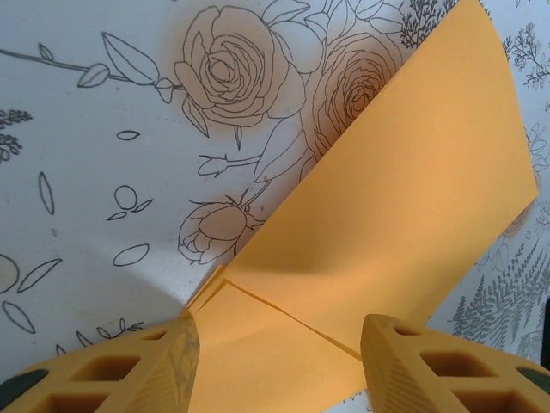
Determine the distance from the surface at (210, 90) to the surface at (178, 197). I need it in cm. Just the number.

2.6

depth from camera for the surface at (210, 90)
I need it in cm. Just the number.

7.7

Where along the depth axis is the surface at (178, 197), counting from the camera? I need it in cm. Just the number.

8.1

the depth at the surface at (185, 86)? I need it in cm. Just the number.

7.4

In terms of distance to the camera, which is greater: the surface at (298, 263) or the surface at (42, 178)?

surface at (298, 263)

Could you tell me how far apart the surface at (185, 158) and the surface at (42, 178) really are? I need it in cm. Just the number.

2.8

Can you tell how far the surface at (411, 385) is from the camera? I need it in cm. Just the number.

6.2

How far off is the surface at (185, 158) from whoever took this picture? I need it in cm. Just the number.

7.9

